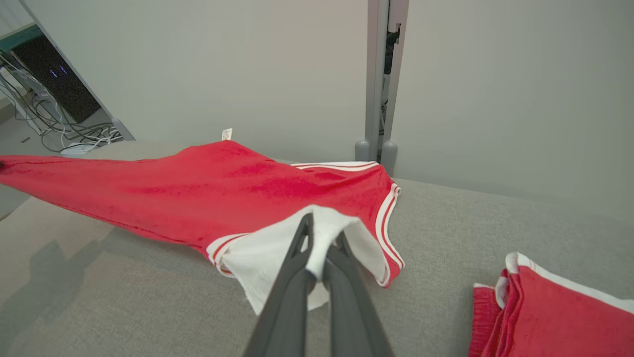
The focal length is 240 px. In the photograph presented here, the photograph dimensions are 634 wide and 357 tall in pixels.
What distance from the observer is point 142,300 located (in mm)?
280

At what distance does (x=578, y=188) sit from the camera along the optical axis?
536 mm

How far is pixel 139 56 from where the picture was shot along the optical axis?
26.35 inches

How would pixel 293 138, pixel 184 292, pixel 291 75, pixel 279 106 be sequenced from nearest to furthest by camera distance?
pixel 184 292 → pixel 291 75 → pixel 279 106 → pixel 293 138

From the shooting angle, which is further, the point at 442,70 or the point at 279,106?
the point at 279,106

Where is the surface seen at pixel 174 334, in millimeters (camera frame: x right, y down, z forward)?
(-150, 143, 252)

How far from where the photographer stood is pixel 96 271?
314 mm

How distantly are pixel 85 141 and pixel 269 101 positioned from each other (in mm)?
1305

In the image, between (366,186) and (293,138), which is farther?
(293,138)

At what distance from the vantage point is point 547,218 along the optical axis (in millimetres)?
310

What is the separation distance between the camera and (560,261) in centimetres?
26.6

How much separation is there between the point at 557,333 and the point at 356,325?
0.22 meters

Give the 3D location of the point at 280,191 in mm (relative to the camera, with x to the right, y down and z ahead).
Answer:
(-52, -11, 346)

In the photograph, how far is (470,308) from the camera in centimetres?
24.0

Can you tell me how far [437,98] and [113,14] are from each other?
0.82 metres

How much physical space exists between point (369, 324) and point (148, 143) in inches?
25.95

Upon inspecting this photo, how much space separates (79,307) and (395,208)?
419 millimetres

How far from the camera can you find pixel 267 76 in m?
0.59

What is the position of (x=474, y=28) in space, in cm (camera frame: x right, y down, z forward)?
(26.6, -28.9, 40.2)

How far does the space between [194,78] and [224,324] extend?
2.180 ft

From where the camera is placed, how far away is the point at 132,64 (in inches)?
27.59

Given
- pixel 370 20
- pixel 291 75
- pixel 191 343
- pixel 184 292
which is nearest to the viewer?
pixel 191 343

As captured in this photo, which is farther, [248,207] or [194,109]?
[194,109]
